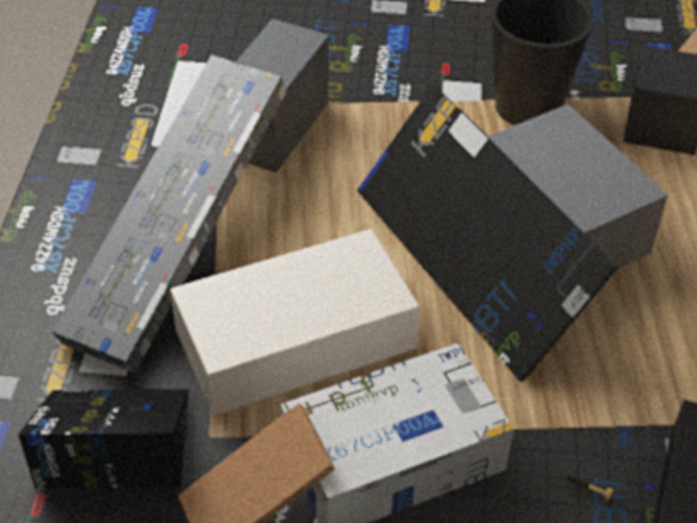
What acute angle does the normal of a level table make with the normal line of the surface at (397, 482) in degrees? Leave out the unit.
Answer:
90
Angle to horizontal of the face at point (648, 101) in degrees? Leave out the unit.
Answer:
90
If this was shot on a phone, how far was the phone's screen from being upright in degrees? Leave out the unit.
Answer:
47
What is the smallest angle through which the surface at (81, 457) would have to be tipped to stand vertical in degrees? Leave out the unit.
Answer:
0
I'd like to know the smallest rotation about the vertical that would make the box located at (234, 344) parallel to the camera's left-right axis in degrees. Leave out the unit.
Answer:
23
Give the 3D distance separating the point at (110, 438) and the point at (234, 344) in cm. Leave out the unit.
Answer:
9
